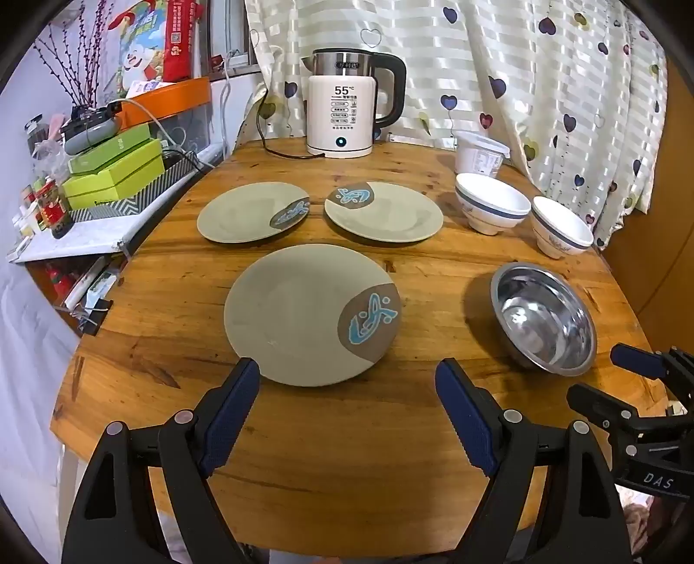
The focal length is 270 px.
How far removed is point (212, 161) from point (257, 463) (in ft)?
2.282

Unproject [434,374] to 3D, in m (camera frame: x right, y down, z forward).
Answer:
(0.069, 0.065, 0.192)

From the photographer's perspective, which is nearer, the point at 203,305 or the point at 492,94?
the point at 203,305

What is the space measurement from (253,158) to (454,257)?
0.458m

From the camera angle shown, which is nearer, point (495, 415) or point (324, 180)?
point (495, 415)

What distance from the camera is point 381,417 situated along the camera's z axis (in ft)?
0.553

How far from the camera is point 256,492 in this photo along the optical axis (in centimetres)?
12.8

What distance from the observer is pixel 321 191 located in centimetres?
38.3

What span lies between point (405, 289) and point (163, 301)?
0.247m

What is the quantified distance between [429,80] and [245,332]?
71.8 cm

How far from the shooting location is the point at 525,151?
597 millimetres

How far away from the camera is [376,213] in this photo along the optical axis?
1.082 feet

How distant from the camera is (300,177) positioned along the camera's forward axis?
421 millimetres

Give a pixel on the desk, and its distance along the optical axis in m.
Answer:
(347, 455), 0.150 m

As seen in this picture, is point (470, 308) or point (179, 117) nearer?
point (470, 308)

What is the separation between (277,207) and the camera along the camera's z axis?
0.331 meters

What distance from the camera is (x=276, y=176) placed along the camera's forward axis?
42.3 centimetres

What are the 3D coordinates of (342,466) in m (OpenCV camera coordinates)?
(-0.002, 0.113, 0.145)

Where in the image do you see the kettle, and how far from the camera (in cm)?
[347,103], 41.4 cm
